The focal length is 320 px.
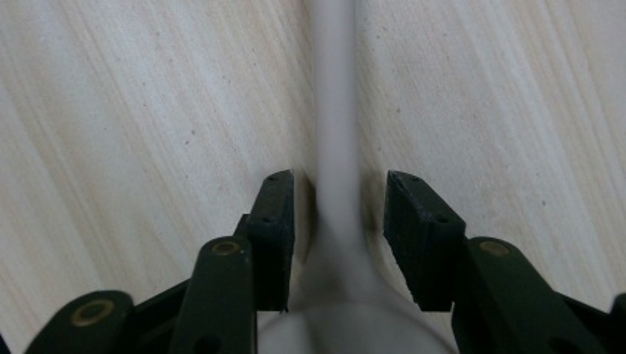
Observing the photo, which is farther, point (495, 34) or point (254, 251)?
point (495, 34)

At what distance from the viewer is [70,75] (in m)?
0.11

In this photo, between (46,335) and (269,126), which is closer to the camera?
(46,335)

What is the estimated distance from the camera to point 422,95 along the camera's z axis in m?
0.11

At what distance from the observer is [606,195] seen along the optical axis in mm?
112

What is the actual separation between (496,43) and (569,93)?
31 millimetres

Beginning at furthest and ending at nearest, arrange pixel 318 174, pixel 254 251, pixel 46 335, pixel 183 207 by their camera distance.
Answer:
1. pixel 183 207
2. pixel 318 174
3. pixel 254 251
4. pixel 46 335

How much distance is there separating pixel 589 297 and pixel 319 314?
100mm

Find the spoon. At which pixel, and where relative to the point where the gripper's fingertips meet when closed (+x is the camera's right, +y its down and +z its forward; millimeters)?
(335, 148), offset (-2, -14, -23)

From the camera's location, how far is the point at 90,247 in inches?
4.54

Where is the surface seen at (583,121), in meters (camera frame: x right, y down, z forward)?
(0.094, -0.019, 0.110)

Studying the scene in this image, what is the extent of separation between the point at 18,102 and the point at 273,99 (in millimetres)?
90

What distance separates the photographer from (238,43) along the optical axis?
11.0 cm

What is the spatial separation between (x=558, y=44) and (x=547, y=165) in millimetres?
41

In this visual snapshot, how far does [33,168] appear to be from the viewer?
0.373 ft

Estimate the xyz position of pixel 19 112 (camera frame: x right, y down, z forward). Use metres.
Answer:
(-0.103, -0.023, 0.112)

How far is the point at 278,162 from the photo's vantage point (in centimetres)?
11.2

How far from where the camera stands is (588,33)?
0.11m
